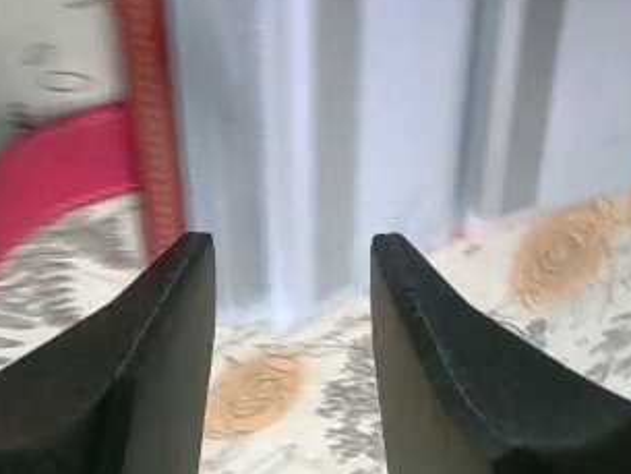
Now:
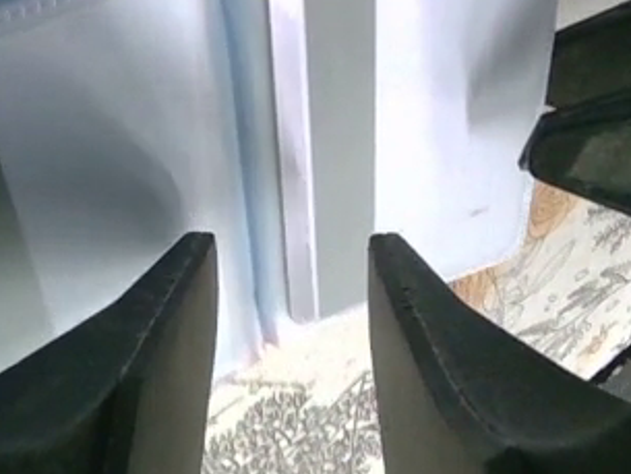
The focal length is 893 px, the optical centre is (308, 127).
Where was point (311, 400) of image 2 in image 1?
hidden
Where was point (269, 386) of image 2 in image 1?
hidden
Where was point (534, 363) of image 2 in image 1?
on the gripper
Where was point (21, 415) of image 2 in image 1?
on the gripper
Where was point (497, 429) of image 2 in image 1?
on the gripper
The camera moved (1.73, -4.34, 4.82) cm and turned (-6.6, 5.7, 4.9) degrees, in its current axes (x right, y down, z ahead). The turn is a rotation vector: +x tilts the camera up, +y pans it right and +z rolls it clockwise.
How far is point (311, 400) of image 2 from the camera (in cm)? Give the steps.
Match in image 1: hidden, so can't triangulate
Depth by eye: about 22.4 cm
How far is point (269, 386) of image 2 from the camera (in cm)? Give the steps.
Match in image 1: hidden, so can't triangulate
Depth by eye: about 21.0 cm
